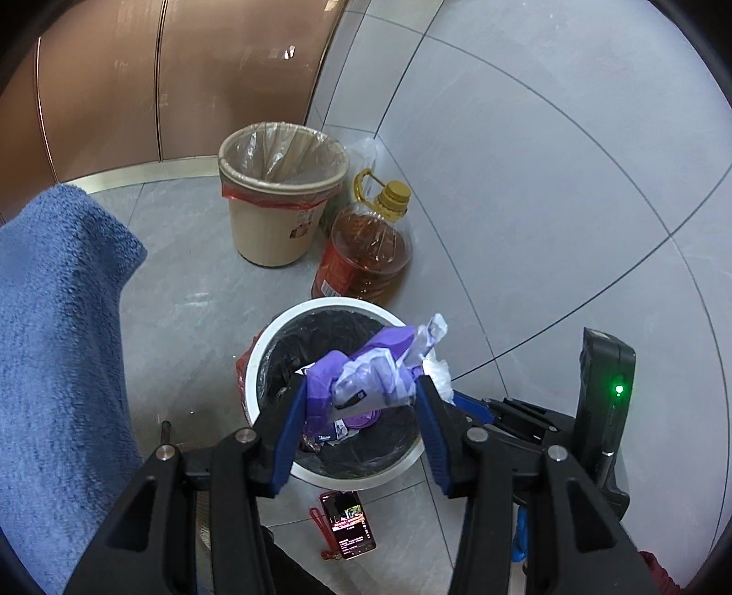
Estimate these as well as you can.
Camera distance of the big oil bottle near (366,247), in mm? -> 495 millimeters.
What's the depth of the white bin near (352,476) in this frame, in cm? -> 28.0 centimeters.
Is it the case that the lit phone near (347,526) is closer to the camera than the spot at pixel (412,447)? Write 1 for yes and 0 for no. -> 0
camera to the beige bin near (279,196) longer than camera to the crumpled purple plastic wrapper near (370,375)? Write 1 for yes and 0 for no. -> 1
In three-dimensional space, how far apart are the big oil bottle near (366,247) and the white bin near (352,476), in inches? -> 14.6 inches.
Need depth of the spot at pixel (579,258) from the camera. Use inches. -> 9.5 inches.
